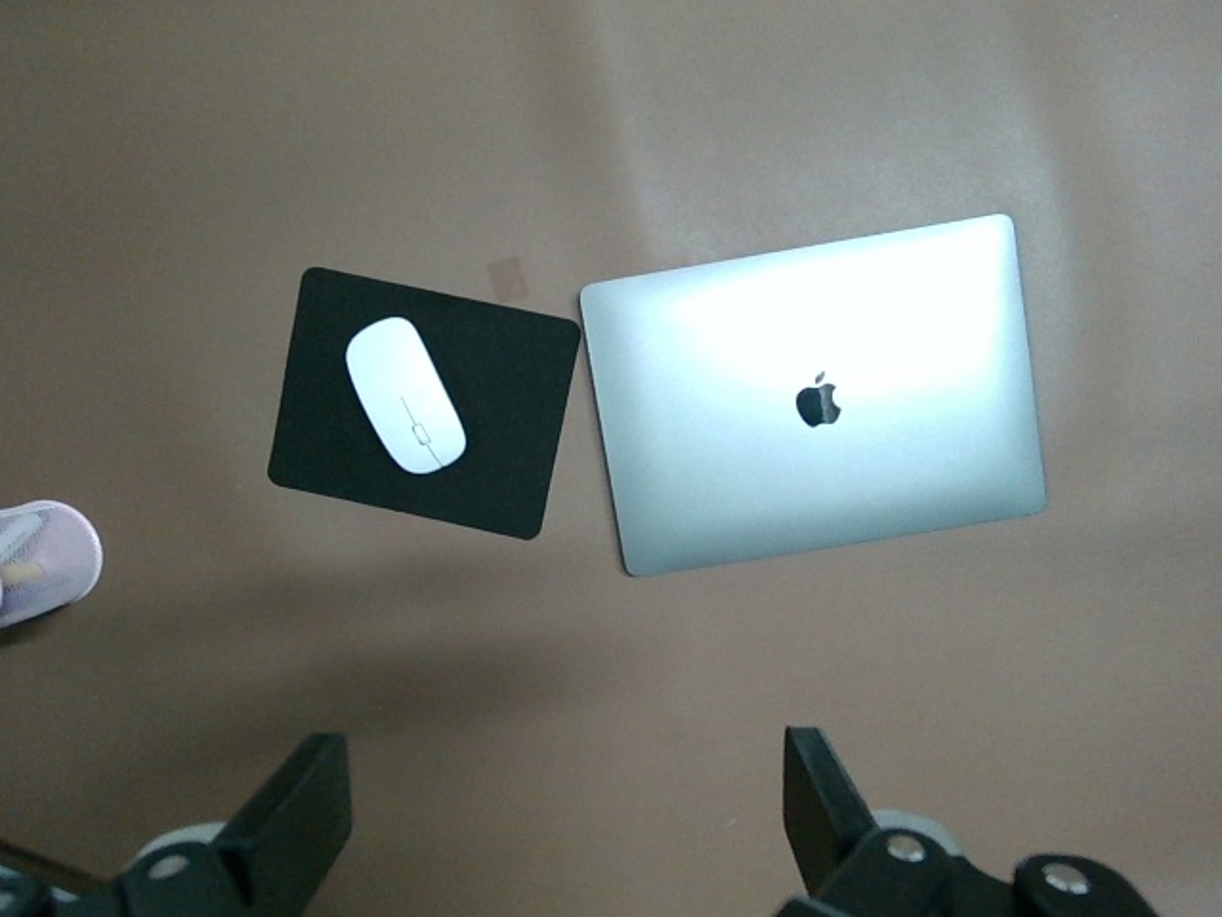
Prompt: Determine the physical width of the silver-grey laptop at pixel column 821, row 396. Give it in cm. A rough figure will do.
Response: 21 cm

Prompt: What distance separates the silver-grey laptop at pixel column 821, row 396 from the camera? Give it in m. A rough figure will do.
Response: 0.52 m

